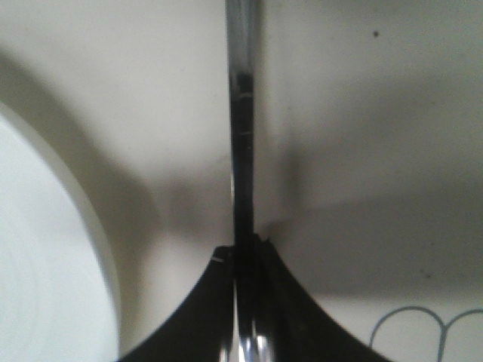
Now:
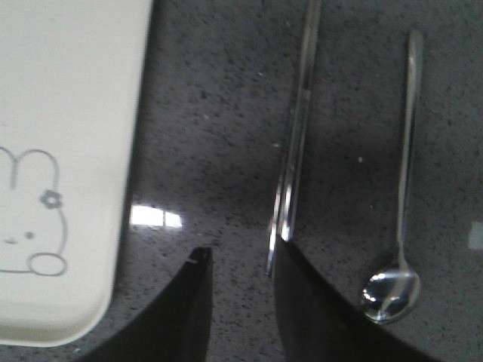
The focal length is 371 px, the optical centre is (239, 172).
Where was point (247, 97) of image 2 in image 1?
out of view
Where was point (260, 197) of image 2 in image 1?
out of view
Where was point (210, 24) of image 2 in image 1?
out of view
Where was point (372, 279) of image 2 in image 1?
out of view
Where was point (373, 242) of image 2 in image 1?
out of view
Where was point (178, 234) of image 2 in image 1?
out of view
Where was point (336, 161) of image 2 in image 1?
out of view
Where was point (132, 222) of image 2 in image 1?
out of view
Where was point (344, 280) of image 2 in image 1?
out of view
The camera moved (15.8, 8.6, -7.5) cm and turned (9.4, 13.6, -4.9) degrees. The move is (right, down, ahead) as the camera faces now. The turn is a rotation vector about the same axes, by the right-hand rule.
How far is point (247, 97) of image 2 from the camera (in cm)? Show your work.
Match in image 1: out of view, so can't triangulate
Depth by eye: about 21.7 cm
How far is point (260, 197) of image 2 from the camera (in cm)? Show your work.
Match in image 1: out of view, so can't triangulate
Depth by eye: about 22.2 cm
